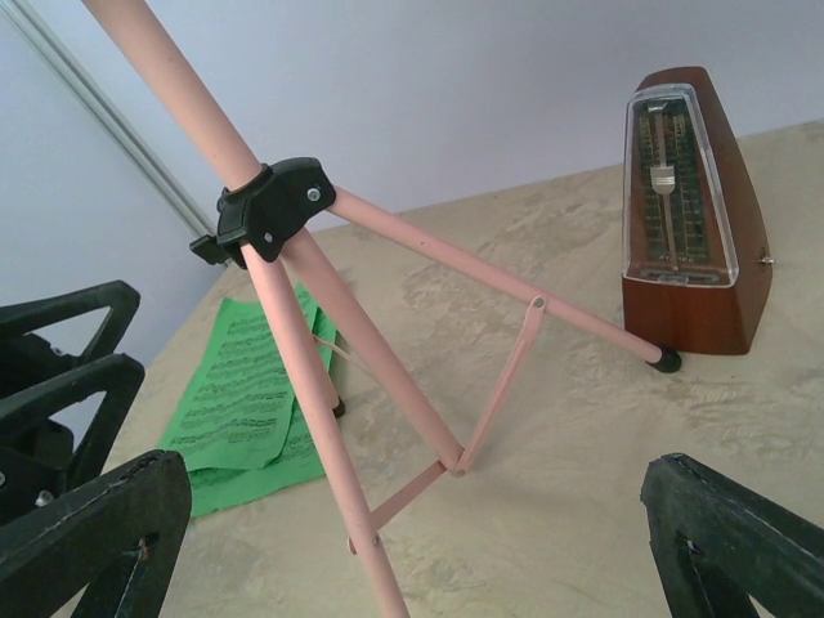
Which way, left or right, is the correct direction to pan the camera to centre the black clamp? left
Which horizontal direction in the camera image points from the black clamp toward the brown metronome: left or right? right
If the true camera distance of the brown metronome were mistakenly recorded as the distance of the black clamp, would the recorded value for the black clamp be too low or too high? too high
Would the brown metronome be left of centre in a horizontally flipped copy of this image? yes
If a depth map placed the black clamp at the distance where the brown metronome really is, would the mapped distance for the black clamp be too low or too high? too high
